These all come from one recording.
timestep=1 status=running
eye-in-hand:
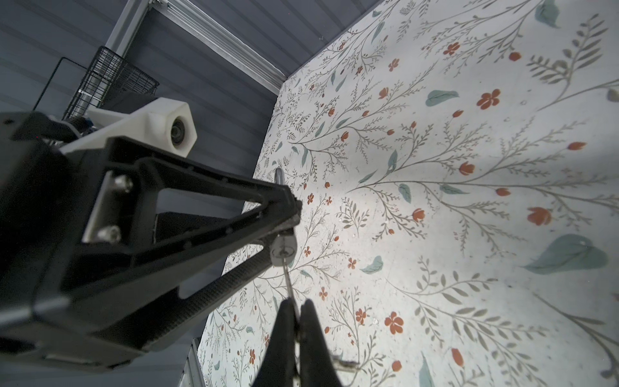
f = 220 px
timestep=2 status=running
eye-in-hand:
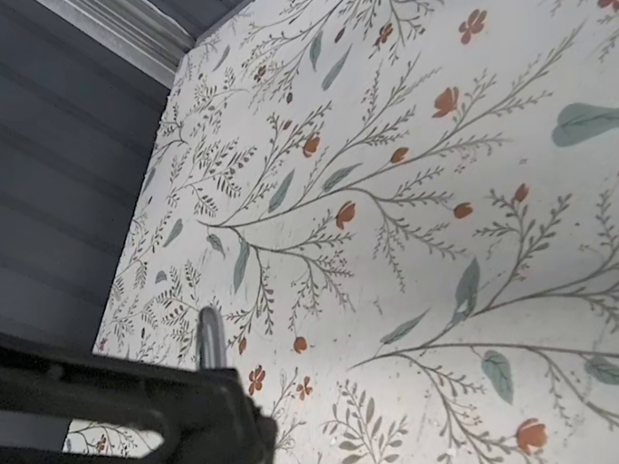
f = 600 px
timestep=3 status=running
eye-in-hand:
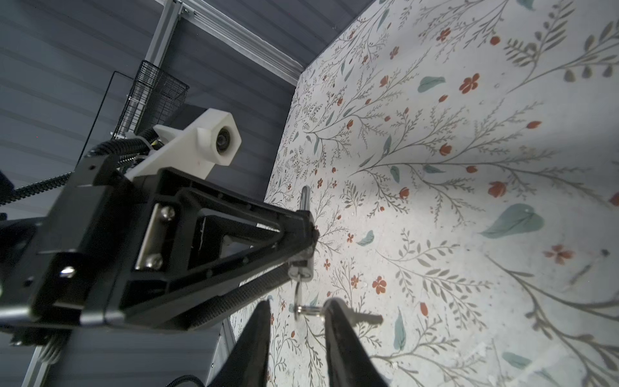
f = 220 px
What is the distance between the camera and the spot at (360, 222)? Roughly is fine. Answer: approx. 27 cm
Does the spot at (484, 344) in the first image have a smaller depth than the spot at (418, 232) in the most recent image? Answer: yep
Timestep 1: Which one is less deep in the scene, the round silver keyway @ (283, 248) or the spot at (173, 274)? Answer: the spot at (173, 274)
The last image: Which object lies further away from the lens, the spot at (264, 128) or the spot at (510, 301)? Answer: the spot at (264, 128)
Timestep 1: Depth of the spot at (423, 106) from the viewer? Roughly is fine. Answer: approx. 24 cm
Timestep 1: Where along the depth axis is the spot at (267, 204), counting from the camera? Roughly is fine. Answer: approx. 10 cm
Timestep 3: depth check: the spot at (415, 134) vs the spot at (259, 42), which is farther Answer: the spot at (259, 42)
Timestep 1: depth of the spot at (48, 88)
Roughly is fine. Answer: approx. 42 cm
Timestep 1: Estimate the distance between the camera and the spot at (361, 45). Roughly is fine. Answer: approx. 37 cm
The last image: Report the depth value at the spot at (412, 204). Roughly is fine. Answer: approx. 22 cm
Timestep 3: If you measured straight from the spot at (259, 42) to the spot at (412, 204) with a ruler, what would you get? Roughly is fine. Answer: approx. 65 cm
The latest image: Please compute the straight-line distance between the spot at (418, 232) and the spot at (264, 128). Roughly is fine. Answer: approx. 58 cm
